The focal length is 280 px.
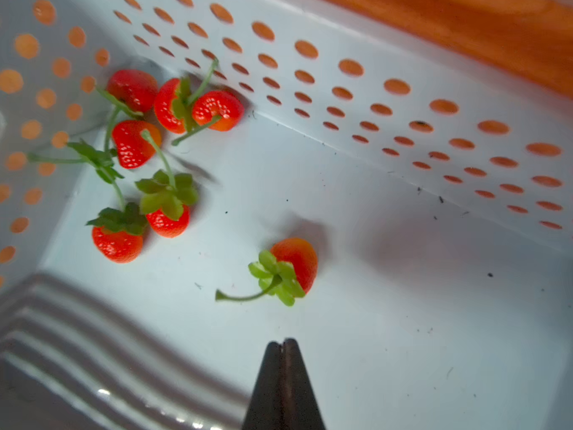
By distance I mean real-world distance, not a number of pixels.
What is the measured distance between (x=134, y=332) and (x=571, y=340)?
0.221 metres

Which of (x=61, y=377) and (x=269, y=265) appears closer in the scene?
(x=269, y=265)

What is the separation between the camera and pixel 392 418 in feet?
0.483

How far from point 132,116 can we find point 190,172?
4.0cm

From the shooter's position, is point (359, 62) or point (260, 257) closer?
point (359, 62)

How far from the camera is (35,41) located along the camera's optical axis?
110mm

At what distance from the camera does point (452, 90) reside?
0.076 m

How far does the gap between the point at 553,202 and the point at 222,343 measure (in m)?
0.157

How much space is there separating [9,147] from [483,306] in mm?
229

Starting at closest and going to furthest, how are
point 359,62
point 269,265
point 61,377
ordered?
point 359,62
point 269,265
point 61,377

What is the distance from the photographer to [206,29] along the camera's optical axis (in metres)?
0.102

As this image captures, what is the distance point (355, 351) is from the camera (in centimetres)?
14.9

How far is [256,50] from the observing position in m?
0.100

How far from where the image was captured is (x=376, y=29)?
70mm

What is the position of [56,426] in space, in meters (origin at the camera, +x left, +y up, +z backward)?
(0.119, -0.102, -0.152)

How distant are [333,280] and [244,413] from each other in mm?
79

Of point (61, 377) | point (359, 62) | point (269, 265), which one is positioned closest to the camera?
point (359, 62)

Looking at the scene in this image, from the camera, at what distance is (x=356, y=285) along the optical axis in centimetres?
15.0

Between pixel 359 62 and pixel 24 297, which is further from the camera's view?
pixel 24 297

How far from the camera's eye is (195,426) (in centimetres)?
15.4

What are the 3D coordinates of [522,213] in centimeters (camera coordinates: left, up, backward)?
(-10.4, 0.1, -12.7)

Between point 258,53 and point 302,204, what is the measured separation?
0.074 meters

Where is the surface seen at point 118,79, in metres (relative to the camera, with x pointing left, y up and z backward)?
(0.087, 0.065, -0.141)
